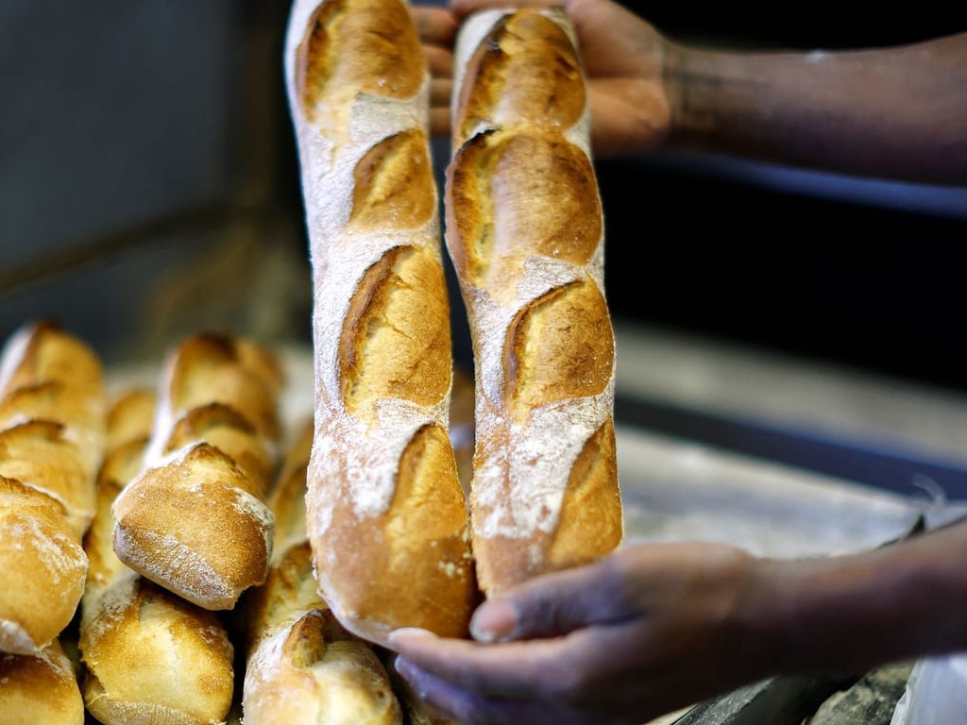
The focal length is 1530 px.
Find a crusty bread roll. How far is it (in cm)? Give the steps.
Position in the image: (534, 296)
Endpoints: (514, 13), (550, 570)
Size in pixels = sqrt((550 - 514)^2 + (570 - 13)^2) = 558 px
Real size: about 33.0 cm
Depth = focal length * real size / size in pixels = 1530 * 33.0 / 558 = 90.5 cm
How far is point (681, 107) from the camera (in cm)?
111.1
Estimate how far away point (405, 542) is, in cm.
80.7
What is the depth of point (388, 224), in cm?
94.0
